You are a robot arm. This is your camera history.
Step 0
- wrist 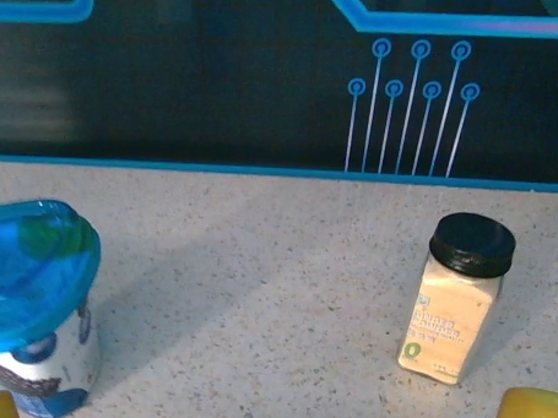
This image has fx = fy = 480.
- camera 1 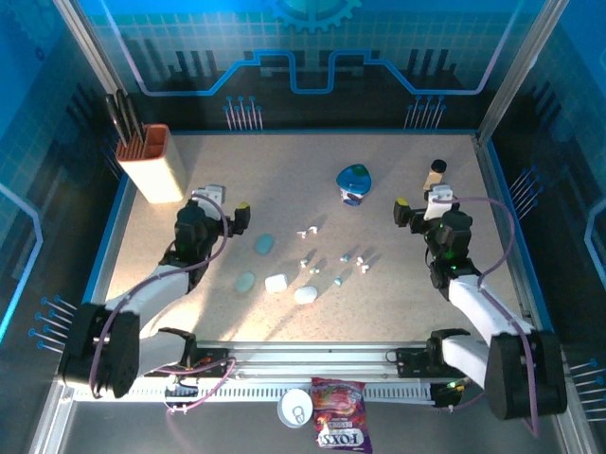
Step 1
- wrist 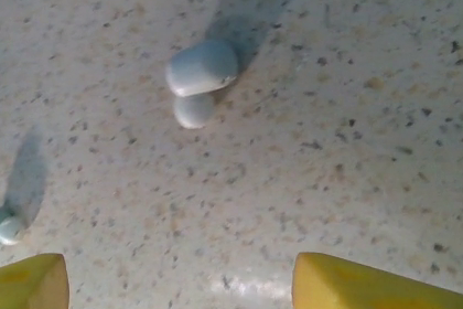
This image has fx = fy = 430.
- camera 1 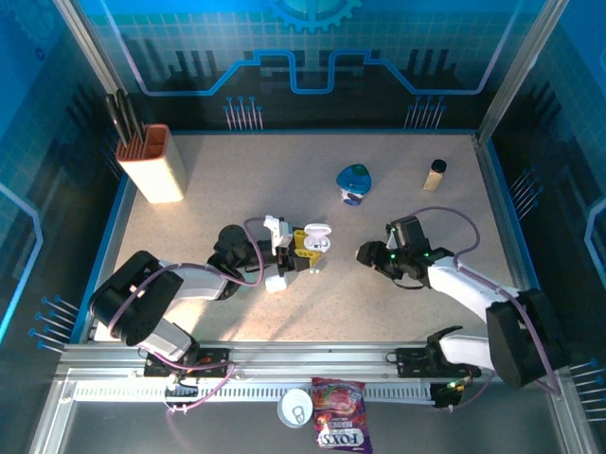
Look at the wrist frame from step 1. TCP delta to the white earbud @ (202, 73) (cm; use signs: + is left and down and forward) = [-0.6, -3.0, +4.5]
